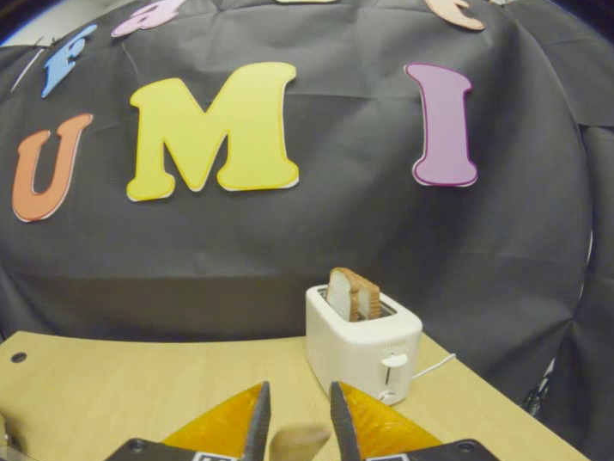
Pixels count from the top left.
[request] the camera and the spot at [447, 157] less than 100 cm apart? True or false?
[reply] true
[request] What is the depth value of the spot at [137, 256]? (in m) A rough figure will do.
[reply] It's about 0.49 m away.
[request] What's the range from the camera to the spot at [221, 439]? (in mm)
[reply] It's about 69 mm away.
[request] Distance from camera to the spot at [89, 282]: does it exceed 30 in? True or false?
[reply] false
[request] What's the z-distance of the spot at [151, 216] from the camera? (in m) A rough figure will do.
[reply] Looks like 0.50 m.
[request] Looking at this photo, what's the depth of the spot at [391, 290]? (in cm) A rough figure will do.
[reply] Approximately 55 cm.
